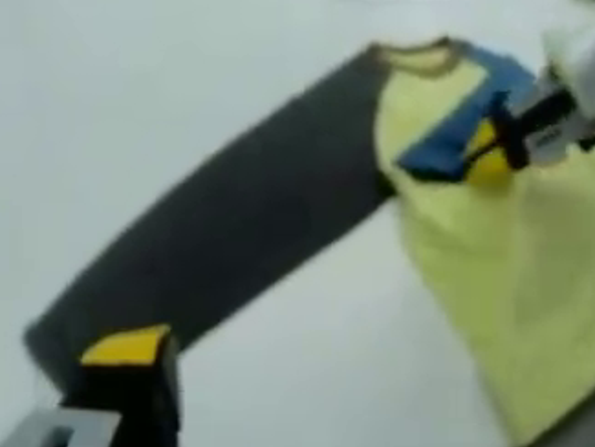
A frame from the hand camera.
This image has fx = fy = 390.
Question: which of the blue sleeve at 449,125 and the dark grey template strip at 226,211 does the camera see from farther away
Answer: the blue sleeve

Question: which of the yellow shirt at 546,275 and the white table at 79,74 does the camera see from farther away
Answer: the white table

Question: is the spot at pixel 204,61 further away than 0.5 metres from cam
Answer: no

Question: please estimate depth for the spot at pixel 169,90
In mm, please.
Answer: 373 millimetres

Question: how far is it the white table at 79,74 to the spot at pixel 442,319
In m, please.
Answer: 0.448 metres

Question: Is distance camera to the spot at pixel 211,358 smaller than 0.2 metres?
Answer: no

